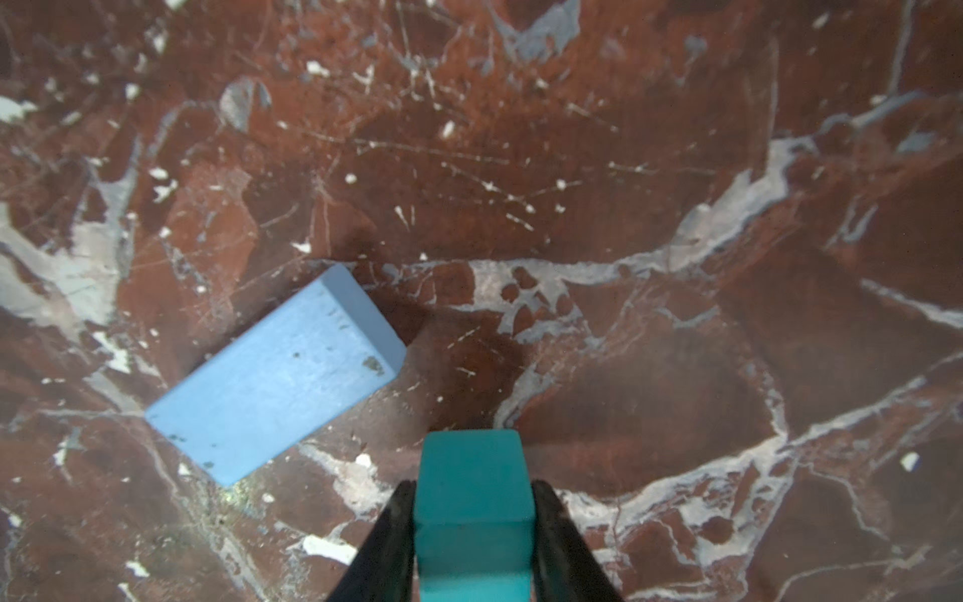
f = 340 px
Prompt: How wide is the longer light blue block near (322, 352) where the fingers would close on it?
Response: 2.9 centimeters.

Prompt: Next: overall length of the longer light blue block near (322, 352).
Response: 6.3 centimeters.

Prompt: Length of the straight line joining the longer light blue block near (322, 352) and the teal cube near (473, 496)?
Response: 5.0 centimeters.

